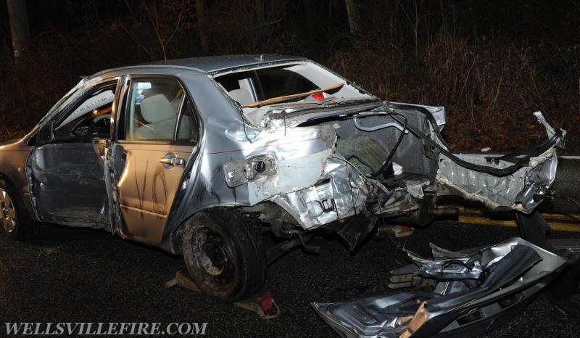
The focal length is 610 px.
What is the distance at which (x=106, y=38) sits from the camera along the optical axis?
1716cm

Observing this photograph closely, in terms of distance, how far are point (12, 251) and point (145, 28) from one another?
35.7 feet

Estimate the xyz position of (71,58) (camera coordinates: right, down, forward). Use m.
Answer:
(-5.67, -2.87, 15.88)

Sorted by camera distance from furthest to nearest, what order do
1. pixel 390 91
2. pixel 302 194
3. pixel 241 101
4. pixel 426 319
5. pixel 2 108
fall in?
1. pixel 2 108
2. pixel 390 91
3. pixel 241 101
4. pixel 302 194
5. pixel 426 319

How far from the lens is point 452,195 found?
4.76 m

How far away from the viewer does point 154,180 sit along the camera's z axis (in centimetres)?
450

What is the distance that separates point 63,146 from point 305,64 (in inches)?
87.7

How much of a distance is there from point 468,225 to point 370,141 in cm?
138

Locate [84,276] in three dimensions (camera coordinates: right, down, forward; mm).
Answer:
(-1733, 908, 5164)

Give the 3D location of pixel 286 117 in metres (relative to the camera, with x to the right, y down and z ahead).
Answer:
(-0.03, -0.35, 4.12)

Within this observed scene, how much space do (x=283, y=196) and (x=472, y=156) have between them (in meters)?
1.59

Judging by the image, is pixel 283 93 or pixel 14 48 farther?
pixel 14 48

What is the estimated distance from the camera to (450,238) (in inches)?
209

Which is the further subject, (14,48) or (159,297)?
(14,48)

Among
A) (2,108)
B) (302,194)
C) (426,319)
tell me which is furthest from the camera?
(2,108)

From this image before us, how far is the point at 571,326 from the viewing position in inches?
142

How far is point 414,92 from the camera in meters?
10.7

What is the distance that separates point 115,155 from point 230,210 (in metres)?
1.21

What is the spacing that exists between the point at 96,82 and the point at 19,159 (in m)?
1.26

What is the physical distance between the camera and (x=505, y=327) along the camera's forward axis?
3672 millimetres

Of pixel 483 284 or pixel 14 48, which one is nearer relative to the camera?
pixel 483 284

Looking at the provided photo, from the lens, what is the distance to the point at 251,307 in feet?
13.8

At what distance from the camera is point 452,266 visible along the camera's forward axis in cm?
357
